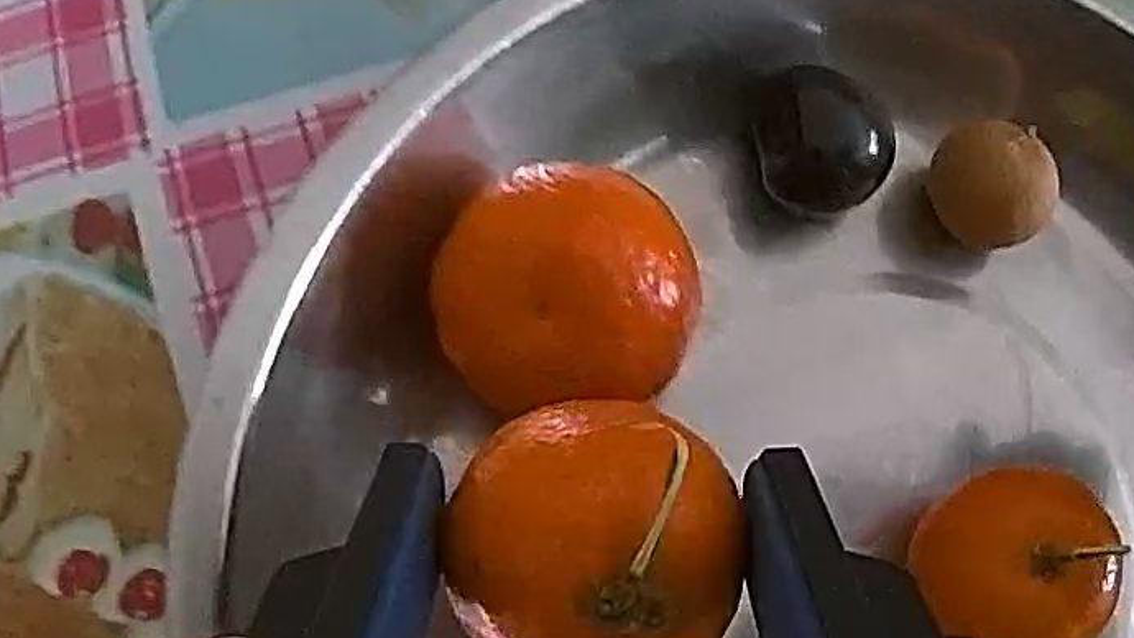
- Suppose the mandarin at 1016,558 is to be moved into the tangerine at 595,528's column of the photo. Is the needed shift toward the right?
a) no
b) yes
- a
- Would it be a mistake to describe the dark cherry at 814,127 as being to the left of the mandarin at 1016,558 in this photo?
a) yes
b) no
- b
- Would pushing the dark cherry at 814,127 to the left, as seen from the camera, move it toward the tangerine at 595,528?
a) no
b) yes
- b
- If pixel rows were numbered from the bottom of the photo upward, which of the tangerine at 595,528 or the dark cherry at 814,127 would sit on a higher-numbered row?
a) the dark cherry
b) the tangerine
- a
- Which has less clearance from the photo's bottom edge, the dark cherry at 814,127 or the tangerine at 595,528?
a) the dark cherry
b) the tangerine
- b
